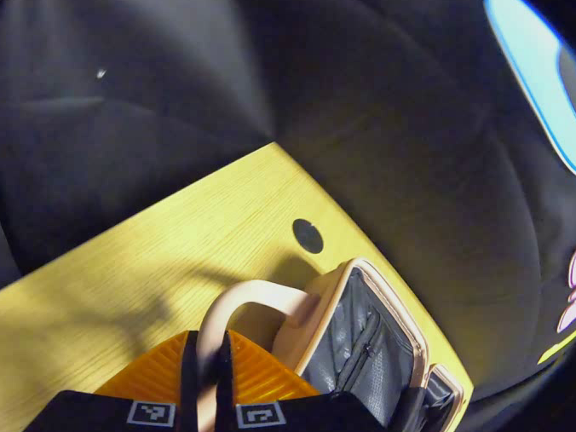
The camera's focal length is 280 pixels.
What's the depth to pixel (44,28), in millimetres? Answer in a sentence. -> The distance from the camera to pixel (44,28) is 141 millimetres.
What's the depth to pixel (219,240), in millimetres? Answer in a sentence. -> The distance from the camera to pixel (219,240) is 268 millimetres.
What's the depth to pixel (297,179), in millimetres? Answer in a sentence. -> The distance from the camera to pixel (297,179) is 429 millimetres.
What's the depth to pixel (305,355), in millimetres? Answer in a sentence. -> The distance from the camera to pixel (305,355) is 161 millimetres.
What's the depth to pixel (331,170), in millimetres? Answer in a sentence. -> The distance from the camera to pixel (331,170) is 424 millimetres.
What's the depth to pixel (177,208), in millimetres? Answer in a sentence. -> The distance from the camera to pixel (177,208) is 258 millimetres.
